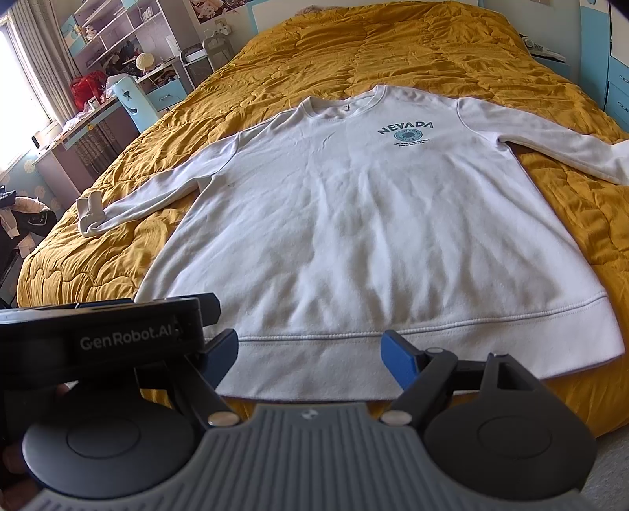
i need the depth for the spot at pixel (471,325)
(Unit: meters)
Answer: The camera is 0.186 m from the spot at pixel (471,325).
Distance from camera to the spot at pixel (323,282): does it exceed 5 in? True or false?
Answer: True
